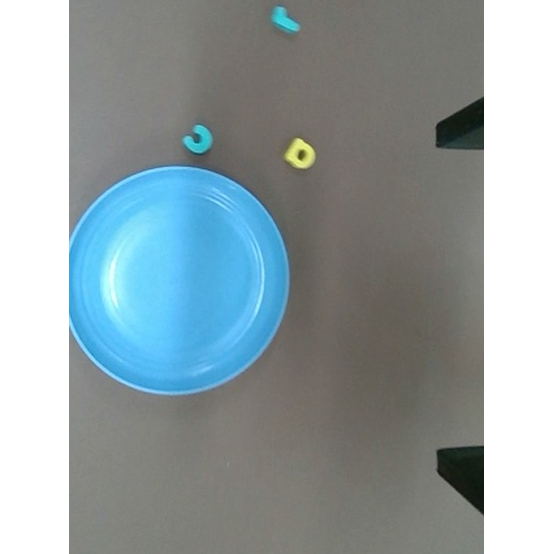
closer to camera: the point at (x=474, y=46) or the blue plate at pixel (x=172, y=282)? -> The blue plate at pixel (x=172, y=282).
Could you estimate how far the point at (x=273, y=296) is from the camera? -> 47.5 centimeters.
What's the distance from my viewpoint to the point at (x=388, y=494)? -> 55.7 centimeters.
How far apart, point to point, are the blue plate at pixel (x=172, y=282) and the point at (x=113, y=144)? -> 13.1 centimeters.
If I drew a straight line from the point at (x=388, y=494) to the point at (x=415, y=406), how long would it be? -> 10.0 centimeters.
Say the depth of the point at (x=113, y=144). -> 42.8 centimeters.
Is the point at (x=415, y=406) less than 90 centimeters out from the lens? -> Yes.
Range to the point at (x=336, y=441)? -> 52.9 centimeters.
